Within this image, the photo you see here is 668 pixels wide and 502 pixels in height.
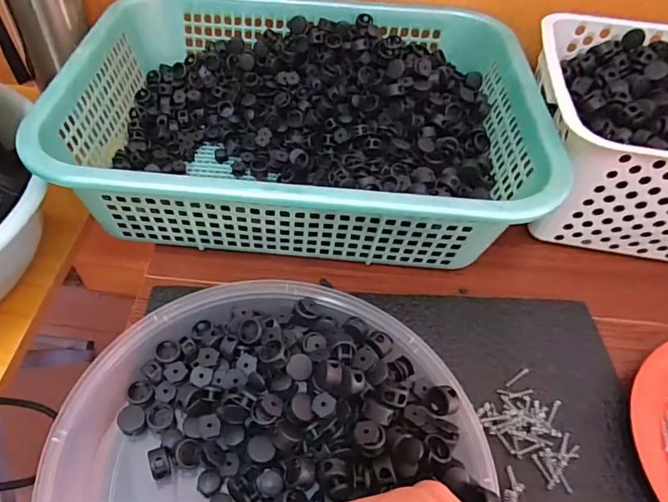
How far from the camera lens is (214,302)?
1.014 feet

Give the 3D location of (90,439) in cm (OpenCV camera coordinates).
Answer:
(-14.3, 11.0, 25.3)

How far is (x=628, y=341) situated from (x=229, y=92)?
0.421 m

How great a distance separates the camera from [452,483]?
0.803 ft

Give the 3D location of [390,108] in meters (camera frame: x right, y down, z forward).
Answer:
(0.048, -0.125, 0.437)

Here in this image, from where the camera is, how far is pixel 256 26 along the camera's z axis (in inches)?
19.78

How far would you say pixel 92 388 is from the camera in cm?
25.7

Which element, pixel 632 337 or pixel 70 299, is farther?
pixel 70 299

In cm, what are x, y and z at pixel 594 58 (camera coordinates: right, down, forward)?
(22.8, -16.8, 45.8)

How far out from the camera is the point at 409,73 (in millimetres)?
443

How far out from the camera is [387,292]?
0.381 m

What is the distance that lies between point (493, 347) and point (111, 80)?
0.401 meters

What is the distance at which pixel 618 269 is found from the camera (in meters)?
0.437

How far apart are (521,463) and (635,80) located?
0.322m

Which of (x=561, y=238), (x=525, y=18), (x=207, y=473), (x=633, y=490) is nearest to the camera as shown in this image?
(x=207, y=473)

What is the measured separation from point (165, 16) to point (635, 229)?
473mm

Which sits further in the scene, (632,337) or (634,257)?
(634,257)

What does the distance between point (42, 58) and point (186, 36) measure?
14.5 centimetres

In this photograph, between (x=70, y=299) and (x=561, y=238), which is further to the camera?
(x=70, y=299)

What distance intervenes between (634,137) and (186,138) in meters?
0.384

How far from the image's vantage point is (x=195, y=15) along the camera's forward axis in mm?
494

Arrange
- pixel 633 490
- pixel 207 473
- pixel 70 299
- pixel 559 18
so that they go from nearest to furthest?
pixel 207 473 → pixel 633 490 → pixel 559 18 → pixel 70 299

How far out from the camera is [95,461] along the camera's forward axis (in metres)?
0.253
